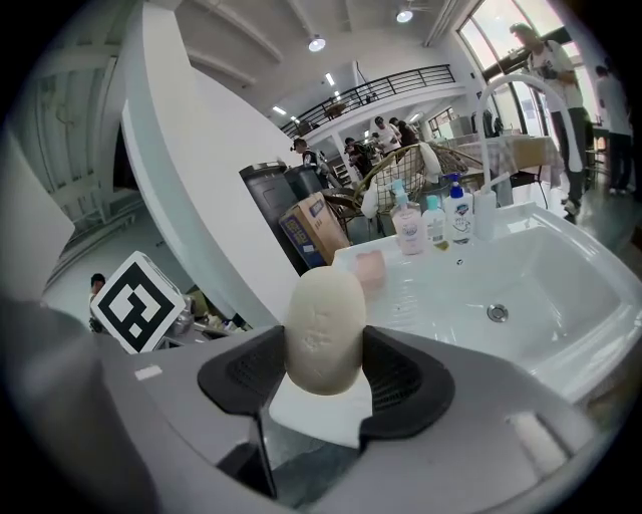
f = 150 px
depth at pixel (233, 210)	465 mm
pixel (380, 213) camera depth	828 mm
pixel (315, 301) depth (from camera)	106 mm
closest to lens, pixel (409, 351) or pixel (421, 238)	pixel (409, 351)
real distance pixel (315, 301) to pixel (409, 351)	67 mm
pixel (450, 260) vs pixel (304, 249) farther	pixel (304, 249)
